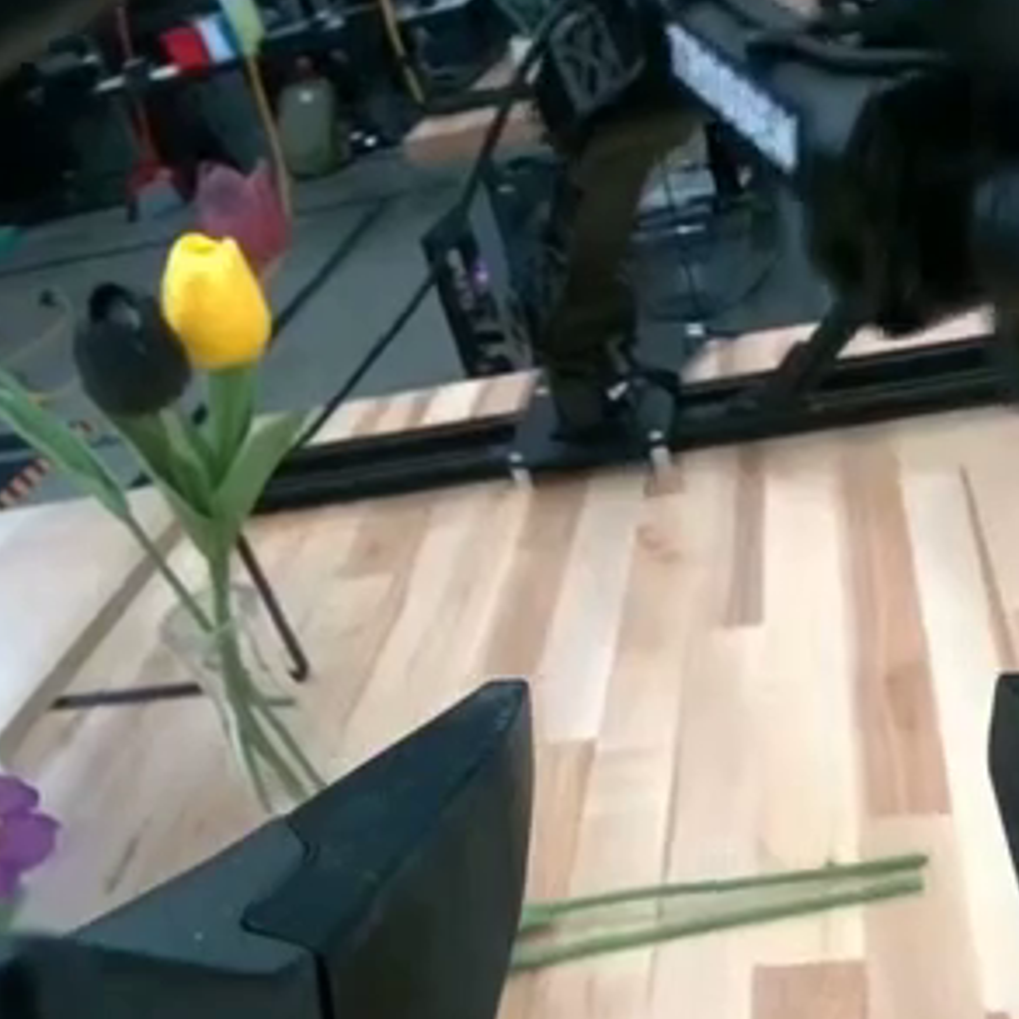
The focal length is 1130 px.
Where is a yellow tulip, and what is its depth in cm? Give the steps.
Position in the image: (210, 290)
Edge pixels: (180, 237), (244, 365)
Size in the image = √((244 − 180)² + (365 − 237)²) = 143 px
True size ≈ 4.7 cm
Distance from the camera = focal length × true size ÷ size in the image = 1130 × 4.7 ÷ 143 = 37.1 cm
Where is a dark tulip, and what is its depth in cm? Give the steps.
Position in the image: (130, 359)
Edge pixels: (95, 292), (154, 411)
Size in the image = √((154 − 95)² + (411 − 292)²) = 133 px
True size ≈ 4.1 cm
Distance from the camera = focal length × true size ÷ size in the image = 1130 × 4.1 ÷ 133 = 34.8 cm
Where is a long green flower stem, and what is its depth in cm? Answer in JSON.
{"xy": [905, 885], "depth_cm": 48.0}
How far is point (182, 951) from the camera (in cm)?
5.8
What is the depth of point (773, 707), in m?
0.588
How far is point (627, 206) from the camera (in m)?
0.654
